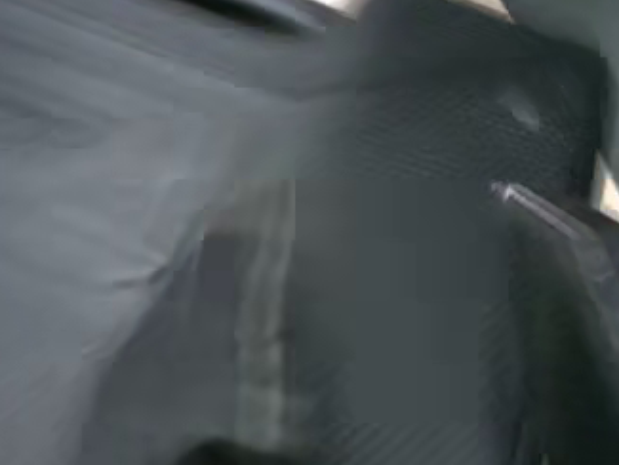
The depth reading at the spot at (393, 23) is 23.4 cm.
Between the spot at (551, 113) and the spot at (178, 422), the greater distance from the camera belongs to the spot at (551, 113).
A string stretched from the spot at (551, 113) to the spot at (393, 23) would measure 5.6 cm.
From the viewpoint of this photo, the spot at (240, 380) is 6.4 cm away.
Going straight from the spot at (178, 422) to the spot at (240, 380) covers 0.7 cm.
